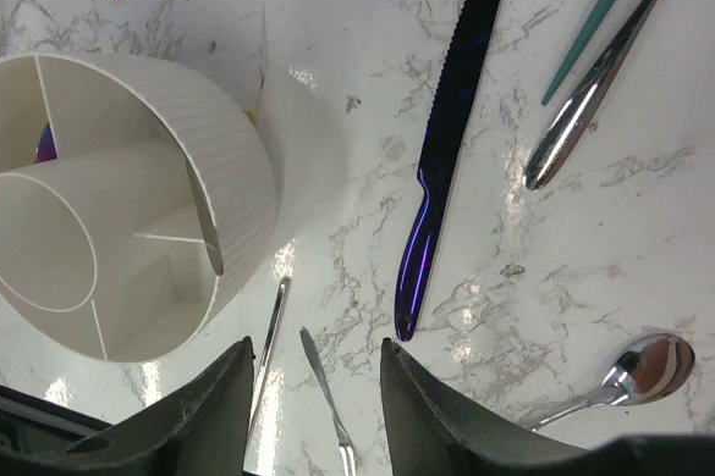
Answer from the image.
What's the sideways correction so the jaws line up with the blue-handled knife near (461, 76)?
7.1 cm right
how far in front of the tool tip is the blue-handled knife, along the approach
14.7 cm
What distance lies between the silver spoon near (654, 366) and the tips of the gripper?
22.2 cm
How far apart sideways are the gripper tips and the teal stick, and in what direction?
11.6 cm right
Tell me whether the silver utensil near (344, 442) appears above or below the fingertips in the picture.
below
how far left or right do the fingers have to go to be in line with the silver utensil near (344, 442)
1.9 cm right
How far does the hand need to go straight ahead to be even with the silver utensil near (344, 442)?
6.1 cm
